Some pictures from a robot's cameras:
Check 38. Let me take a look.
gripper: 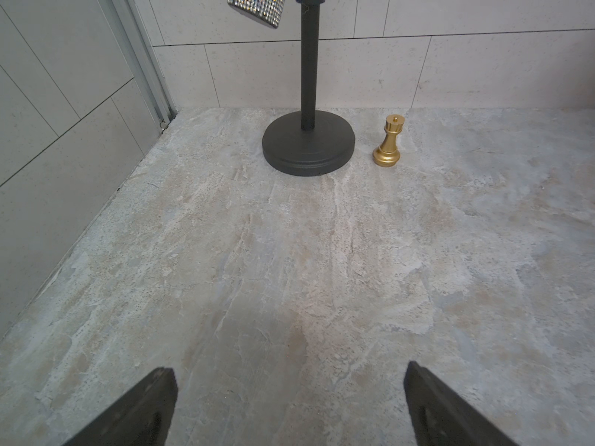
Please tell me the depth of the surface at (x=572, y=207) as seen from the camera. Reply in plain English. The estimated depth of the surface at (x=572, y=207) from the camera is 23.0 centimeters.
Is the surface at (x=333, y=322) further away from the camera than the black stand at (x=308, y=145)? Nope
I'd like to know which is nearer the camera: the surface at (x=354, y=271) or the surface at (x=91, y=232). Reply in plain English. Looking at the surface at (x=354, y=271) and the surface at (x=91, y=232), what sits nearer the lens is the surface at (x=354, y=271).
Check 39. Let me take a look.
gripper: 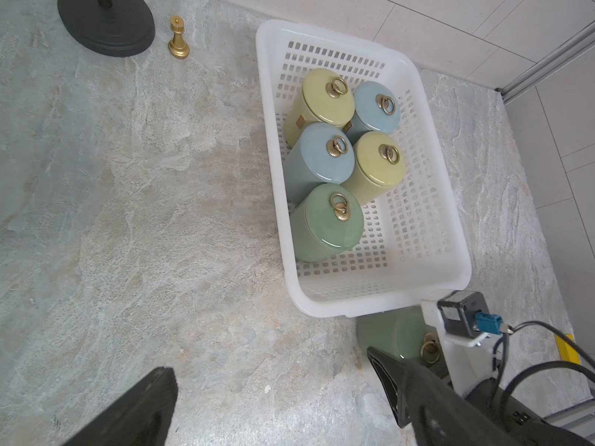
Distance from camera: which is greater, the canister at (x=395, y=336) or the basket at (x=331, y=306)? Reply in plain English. Of the canister at (x=395, y=336) and the basket at (x=331, y=306), the one sitting further away is the canister.
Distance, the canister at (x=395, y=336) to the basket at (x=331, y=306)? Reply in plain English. The basket at (x=331, y=306) lies at a distance from the canister at (x=395, y=336) of about 9.9 centimeters.
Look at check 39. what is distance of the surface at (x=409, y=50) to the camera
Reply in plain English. Measured from the camera, the surface at (x=409, y=50) is 59.0 centimeters away.
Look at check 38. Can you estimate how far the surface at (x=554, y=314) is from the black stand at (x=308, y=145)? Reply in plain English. The distance of the black stand at (x=308, y=145) from the surface at (x=554, y=314) is about 24.1 centimeters.
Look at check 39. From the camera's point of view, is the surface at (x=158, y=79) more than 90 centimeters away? Nope
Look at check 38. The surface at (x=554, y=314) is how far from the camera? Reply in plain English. The distance between the camera and the surface at (x=554, y=314) comes out to 17.3 centimeters.
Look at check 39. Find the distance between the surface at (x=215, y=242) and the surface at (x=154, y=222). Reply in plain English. Between the surface at (x=215, y=242) and the surface at (x=154, y=222), the distance is 7.5 centimeters.
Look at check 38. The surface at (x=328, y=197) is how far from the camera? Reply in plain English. From the look of it, the surface at (x=328, y=197) is 25.3 centimeters from the camera.
